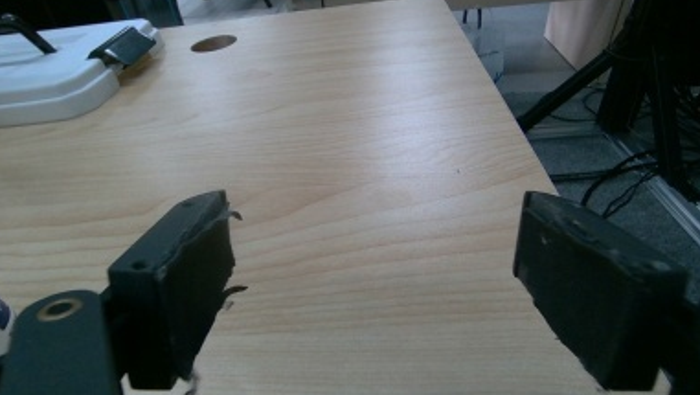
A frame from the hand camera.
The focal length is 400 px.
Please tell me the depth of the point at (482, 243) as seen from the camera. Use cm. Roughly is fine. 17cm
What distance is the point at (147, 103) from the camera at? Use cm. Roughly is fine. 32cm
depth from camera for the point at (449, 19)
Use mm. 389mm
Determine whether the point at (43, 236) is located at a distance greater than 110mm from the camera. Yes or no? Yes
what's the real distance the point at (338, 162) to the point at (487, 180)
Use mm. 78mm
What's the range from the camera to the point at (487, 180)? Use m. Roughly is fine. 0.20m
